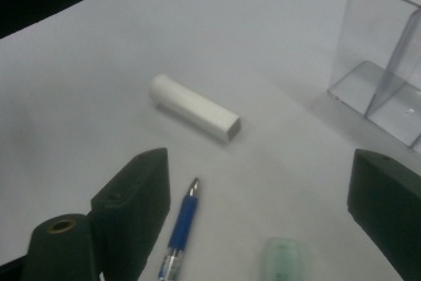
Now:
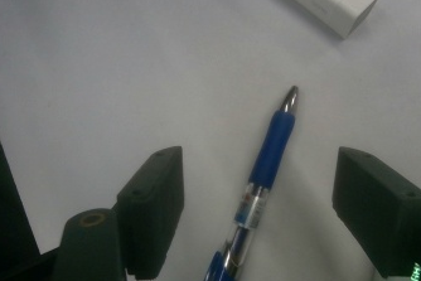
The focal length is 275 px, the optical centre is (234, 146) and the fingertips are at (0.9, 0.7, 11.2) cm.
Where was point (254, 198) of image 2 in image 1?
[171, 257]
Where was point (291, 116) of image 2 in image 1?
[195, 198]
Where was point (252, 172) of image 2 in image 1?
[170, 239]
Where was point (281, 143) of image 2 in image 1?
[187, 216]
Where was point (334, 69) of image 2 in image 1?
[223, 163]
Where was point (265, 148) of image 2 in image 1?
[178, 221]
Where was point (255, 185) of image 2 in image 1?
[171, 249]
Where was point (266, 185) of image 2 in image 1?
[180, 248]
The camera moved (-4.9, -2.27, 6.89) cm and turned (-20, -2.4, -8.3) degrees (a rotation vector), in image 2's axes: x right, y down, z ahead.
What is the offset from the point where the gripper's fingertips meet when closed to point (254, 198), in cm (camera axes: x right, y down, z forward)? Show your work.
Same point in image 1: (171, 257)
Lens distortion: small
Without the rotation = (171, 257) rotated by (20, 2.4, 8.3) degrees = (179, 147)
Parallax in x = 179 − 254 = -75 px
Pixels from centre = 179 − 234 = -55 px
Depth = (focal length × move right − pixels from centre × move ahead) / parallax = (275 × (-4.9) − (-55) × 6.89) / (-75) = (-1347.5 − (-378.95)) / (-75) = -968.55 / (-75) = 12.9 cm
Right of the camera = (x − centre x) × depth / focal length = (254 − 234) × 12.9 / 275 = 0.9 cm
Down from the camera = (y − centre y) × depth / focal length = (198 − 146) × 12.9 / 275 = 2.4 cm
From the fingertips = (right, down, depth) − fingertips = (0.9, 2.4, 12.9) − (0.9, 0.7, 11.2) = (0.0, 1.7, 1.7) cm
Is that point where the fingertips would close? no
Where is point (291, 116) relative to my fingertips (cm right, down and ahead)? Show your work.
Same point in image 1: (195, 198)
Lens distortion: small
Without the rotation = (195, 198) rotated by (20, 2.4, 8.3) degrees = (207, 96)
Parallax in x = 207 − 291 = -84 px
Pixels from centre = 207 − 234 = -27 px
Depth = (focal length × move right − pixels from centre × move ahead) / parallax = (275 × (-4.9) − (-27) × 6.89) / (-84) = (-1347.5 − (-186.03)) / (-84) = -1161.47 / (-84) = 13.8 cm
Right of the camera = (x − centre x) × depth / focal length = (291 − 234) × 13.8 / 275 = 2.9 cm
Down from the camera = (y − centre y) × depth / focal length = (116 − 146) × 13.8 / 275 = -1.5 cm
From the fingertips = (right, down, depth) − fingertips = (2.9, -1.5, 13.8) − (0.9, 0.7, 11.2) = (2.0, -2.2, 2.6) cm
Is that point where the fingertips would close? no
